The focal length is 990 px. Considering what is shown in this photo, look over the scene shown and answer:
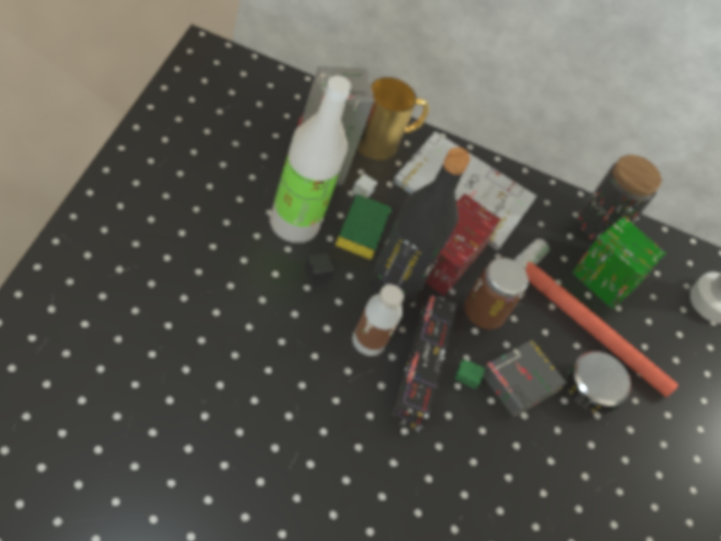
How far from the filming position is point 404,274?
1397 millimetres

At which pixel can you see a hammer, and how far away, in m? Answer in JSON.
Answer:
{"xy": [591, 320], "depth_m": 1.512}

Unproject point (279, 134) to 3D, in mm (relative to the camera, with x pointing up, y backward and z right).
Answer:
(220, -1599, -132)

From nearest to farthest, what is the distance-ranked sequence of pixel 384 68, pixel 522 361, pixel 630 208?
pixel 522 361 < pixel 630 208 < pixel 384 68

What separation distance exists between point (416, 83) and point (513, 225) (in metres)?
0.566

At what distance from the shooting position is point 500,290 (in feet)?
4.606

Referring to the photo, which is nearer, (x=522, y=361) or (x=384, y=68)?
(x=522, y=361)

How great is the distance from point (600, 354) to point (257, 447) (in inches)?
20.51

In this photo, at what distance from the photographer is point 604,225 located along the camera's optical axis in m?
1.598

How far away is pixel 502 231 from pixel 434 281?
0.549 ft

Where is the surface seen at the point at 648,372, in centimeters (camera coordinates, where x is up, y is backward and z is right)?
(-14.7, -148.8, 41.9)

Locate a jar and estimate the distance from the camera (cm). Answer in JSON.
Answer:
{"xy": [620, 195], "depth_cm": 154.2}

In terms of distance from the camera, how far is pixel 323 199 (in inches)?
55.72

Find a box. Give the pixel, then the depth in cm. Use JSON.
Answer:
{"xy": [523, 377], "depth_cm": 141.9}

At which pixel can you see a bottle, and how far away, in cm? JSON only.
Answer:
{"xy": [313, 168], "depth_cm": 134.8}

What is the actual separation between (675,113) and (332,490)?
3.473ft

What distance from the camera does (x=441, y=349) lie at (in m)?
1.399

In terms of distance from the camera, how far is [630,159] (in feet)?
5.101

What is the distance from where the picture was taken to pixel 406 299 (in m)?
1.450

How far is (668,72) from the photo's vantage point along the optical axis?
6.045 ft
